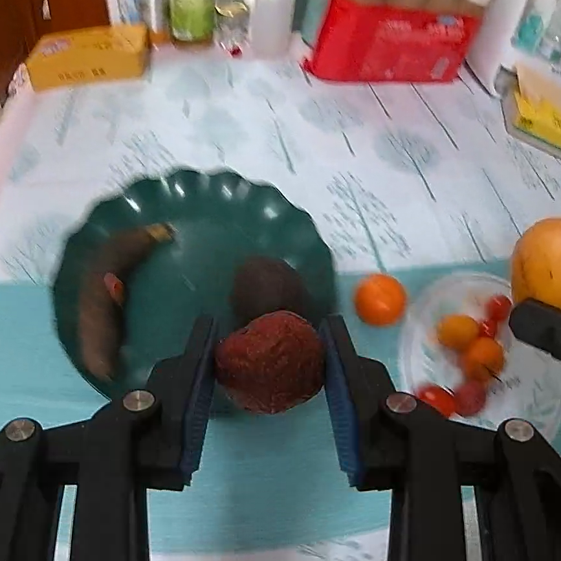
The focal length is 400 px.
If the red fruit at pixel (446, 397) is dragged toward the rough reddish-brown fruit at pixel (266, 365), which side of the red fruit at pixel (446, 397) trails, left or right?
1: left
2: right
2

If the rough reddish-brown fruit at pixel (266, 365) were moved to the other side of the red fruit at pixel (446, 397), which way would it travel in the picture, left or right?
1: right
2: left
1

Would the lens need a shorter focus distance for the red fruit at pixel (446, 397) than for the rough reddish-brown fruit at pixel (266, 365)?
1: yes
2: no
2

